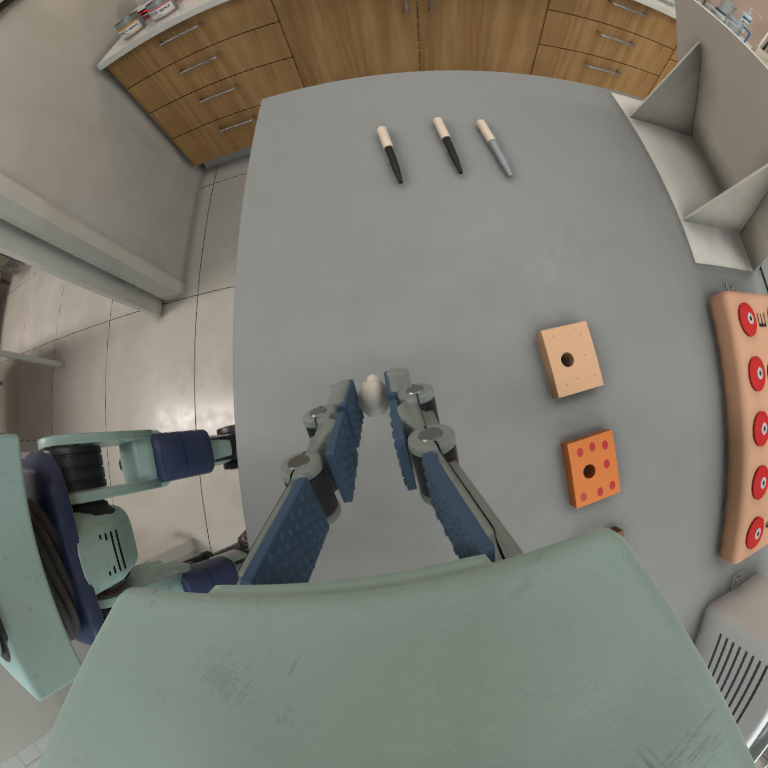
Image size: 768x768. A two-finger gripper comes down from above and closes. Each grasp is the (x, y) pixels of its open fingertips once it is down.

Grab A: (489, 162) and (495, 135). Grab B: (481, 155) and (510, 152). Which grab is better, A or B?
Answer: B

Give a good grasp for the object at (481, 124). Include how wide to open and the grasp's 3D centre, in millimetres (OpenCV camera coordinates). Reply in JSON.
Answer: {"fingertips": [[480, 150], [507, 148]], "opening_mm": 30, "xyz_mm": [112, -238, 275]}

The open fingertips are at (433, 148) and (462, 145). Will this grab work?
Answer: Yes

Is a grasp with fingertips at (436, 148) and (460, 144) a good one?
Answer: Yes

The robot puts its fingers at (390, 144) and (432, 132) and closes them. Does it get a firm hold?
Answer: No

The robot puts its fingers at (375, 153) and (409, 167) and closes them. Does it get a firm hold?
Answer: No

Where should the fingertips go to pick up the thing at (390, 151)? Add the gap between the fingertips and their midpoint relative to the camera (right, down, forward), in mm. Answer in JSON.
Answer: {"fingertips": [[375, 159], [405, 153]], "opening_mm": 31, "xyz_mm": [7, -226, 284]}

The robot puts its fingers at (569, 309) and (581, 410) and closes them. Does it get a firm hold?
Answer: Yes

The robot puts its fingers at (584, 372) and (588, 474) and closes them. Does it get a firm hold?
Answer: No

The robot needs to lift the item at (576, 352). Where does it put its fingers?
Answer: [[532, 369], [599, 351]]

